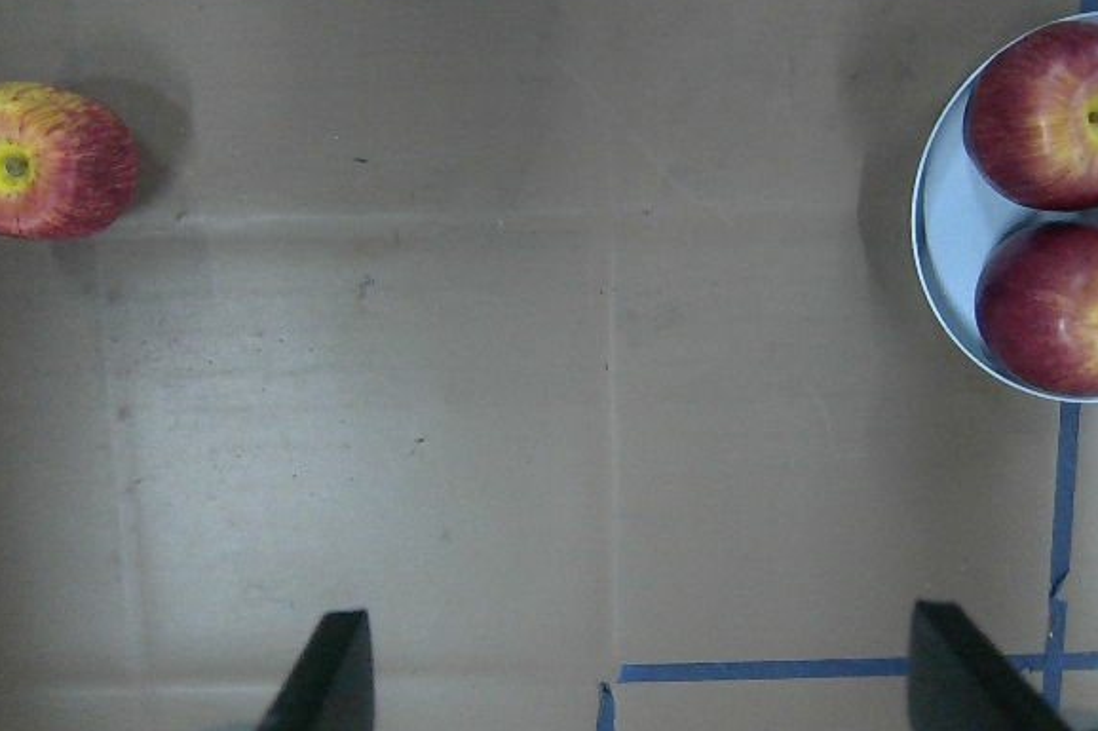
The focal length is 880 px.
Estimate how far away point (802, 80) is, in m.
0.426
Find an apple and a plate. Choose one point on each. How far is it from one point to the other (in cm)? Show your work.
Apple: at (48, 162), depth ≈ 36.9 cm
Plate: at (960, 215), depth ≈ 42.7 cm
Gap in the image plane ≈ 40.7 cm
Depth gap = 42.7 - 36.9 = 5.8 cm
Distance = sqrt(gap in the image plane^2 + depth gap^2) = sqrt(40.7^2 + 5.8^2) = 41.1 cm
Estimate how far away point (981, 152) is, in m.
0.391
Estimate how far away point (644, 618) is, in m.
0.463
